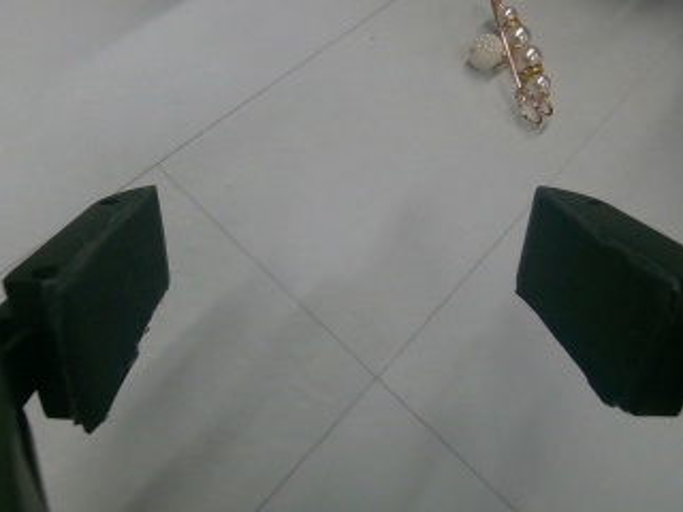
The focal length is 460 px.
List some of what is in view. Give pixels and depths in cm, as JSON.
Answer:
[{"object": "pearl pin", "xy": [517, 52], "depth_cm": 17.0}]

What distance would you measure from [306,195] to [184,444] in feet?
0.257

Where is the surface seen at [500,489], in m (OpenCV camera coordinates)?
(0.039, 0.058, 0.116)

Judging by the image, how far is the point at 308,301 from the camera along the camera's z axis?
0.427 feet

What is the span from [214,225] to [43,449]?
0.234 feet

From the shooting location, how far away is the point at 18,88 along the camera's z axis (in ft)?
0.487

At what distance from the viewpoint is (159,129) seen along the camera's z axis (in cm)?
14.8

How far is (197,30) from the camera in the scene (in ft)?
0.552

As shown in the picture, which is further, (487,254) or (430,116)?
(430,116)

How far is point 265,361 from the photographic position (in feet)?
0.399

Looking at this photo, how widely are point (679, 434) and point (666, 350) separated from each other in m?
0.080

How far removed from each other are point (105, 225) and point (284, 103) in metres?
0.095

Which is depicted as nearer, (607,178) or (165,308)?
(165,308)

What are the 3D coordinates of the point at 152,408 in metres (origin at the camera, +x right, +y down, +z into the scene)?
(-0.047, 0.038, 0.113)

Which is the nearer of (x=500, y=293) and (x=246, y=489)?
(x=246, y=489)

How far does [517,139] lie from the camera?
0.536 feet

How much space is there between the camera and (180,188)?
14.0 cm

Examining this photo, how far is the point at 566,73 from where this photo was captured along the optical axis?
17.9 centimetres
